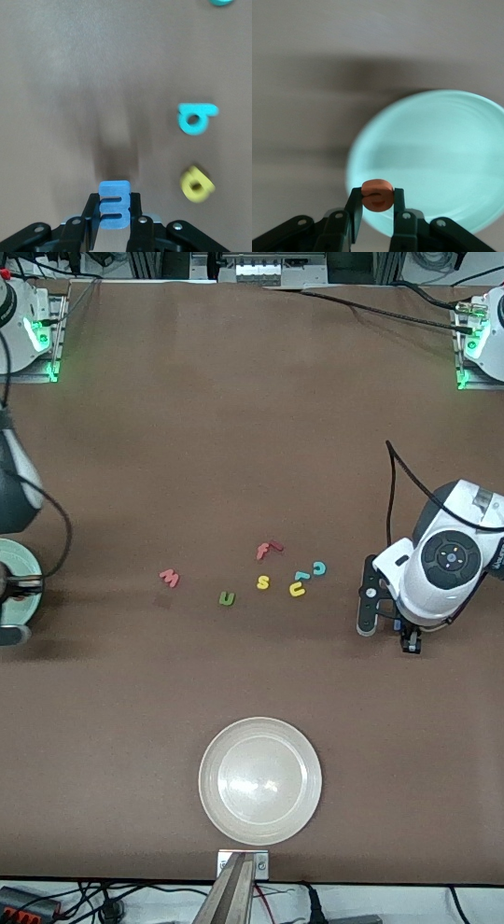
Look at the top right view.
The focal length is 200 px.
How far does the camera sit from the green plate near [449, 152]?
a. 23.3 cm
b. 37.9 cm
c. 14.3 cm
a.

From where this photo was taken, how far away is pixel [447, 17]?
a. 18.8 cm
b. 34.3 cm
a.

hey which is further back, pixel [496, 224] or pixel [468, 10]
a. pixel [468, 10]
b. pixel [496, 224]
b.

What distance is pixel [390, 165] from the camera at?
a. 15.6 cm
b. 23.8 cm
b.

need distance pixel [303, 210] to the green plate near [449, 152]
a. 10.6 cm
b. 20.0 cm
b.

Does the gap between the lens and pixel [303, 210] exceed 10 cm?
a. No
b. Yes
b.

